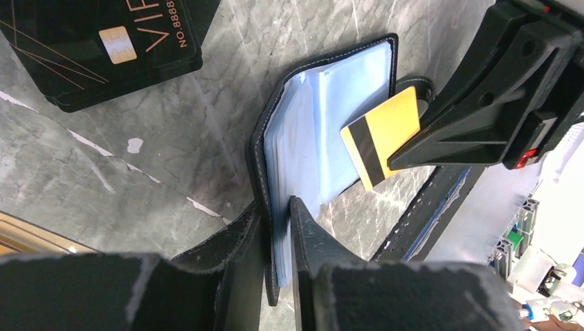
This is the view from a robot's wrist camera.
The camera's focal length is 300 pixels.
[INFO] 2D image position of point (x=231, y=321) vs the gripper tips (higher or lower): Lower
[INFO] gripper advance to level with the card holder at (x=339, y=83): 7 cm
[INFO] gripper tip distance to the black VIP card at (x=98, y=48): 10 cm
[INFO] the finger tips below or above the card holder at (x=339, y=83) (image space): Below
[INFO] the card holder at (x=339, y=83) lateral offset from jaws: Right by 3 cm
